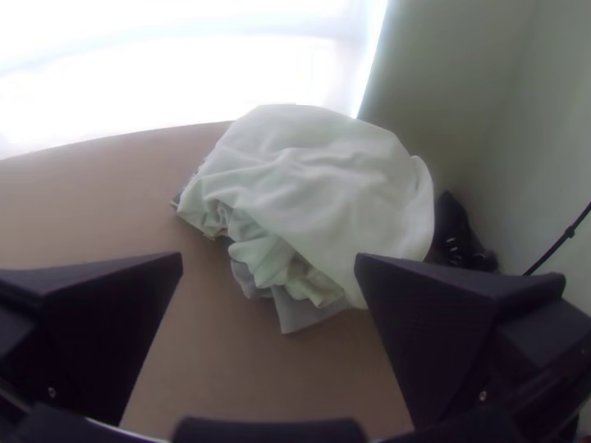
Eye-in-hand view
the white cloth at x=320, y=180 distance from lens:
10.7 inches
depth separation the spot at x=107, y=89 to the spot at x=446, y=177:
31.9 inches
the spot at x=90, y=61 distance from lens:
19.2 inches
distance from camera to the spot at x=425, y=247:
10.3 inches
